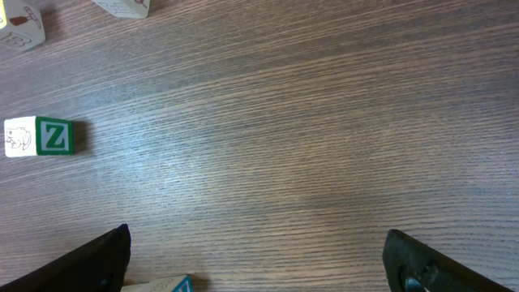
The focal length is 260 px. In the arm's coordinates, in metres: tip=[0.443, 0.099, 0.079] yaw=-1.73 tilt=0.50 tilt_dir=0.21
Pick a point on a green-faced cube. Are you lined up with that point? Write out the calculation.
Green-faced cube: pixel (38, 135)
Spot straight below the gripper: (282, 200)
Error right in the picture ≈ -0.178 m
Error up in the picture ≈ 0.045 m
Picture right, in the arm's axes = (cos(yaw), sin(yaw)) = (cos(-1.73), sin(-1.73)) = (-0.159, -0.987)
Picture up, in the arm's axes = (-sin(yaw), cos(yaw)) = (0.987, -0.159)
Move = error right × picture right + error up × picture up = -0.178 × (-0.159, -0.987) + 0.045 × (0.987, -0.159) = (0.073, 0.169) m
Target = tip + move = (0.443, 0.099) + (0.073, 0.169) = (0.516, 0.268) m
Distance to move = √(0.073² + 0.169²) = 0.184 m
Lined up (within 0.02 m)? 0.184 ≥ 0.02, so no
